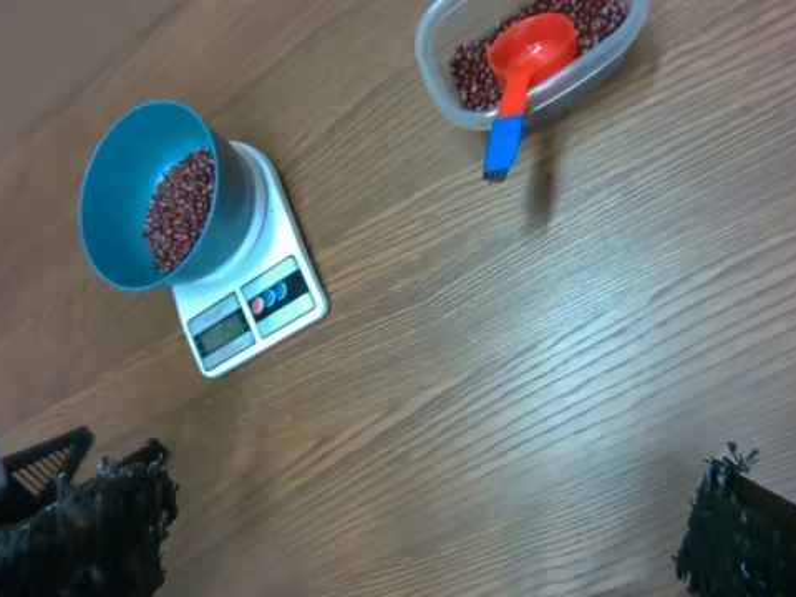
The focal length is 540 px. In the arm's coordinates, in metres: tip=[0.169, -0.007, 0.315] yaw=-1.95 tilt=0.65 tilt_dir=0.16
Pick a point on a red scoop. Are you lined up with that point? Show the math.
Red scoop: pixel (534, 48)
Going straight down, the gripper lands at: (598, 392)
Offset right in the picture ≈ -0.035 m
Offset up in the picture ≈ 0.249 m
Picture right, in the arm's axes = (cos(yaw), sin(yaw)) = (cos(-1.95), sin(-1.95)) = (-0.370, -0.929)
Picture up, in the arm's axes = (-sin(yaw), cos(yaw)) = (0.929, -0.370)
Move = offset right × picture right + offset up × picture up = -0.035 × (-0.370, -0.929) + 0.249 × (0.929, -0.370) = (0.244, -0.060) m
New position = tip + move = (0.169, -0.007) + (0.244, -0.060) = (0.413, -0.067) m
Length of the move = √(0.244² + (-0.060)²) = 0.251 m
Lined up (within 0.02 m)? 0.251 ≥ 0.02, so no
